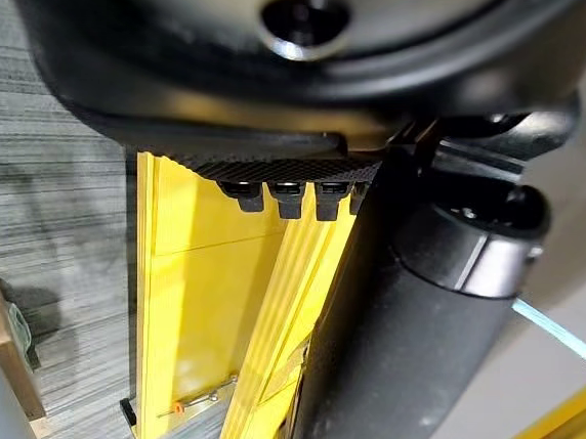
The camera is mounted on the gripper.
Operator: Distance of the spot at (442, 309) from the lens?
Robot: The spot at (442, 309) sits about 5.9 cm away.
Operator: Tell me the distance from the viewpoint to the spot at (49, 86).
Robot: It's 5.9 cm away.
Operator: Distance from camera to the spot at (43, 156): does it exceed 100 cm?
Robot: No.
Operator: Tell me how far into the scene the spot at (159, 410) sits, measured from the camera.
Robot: I'd say 100.3 cm.
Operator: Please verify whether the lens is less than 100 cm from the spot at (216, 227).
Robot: Yes.
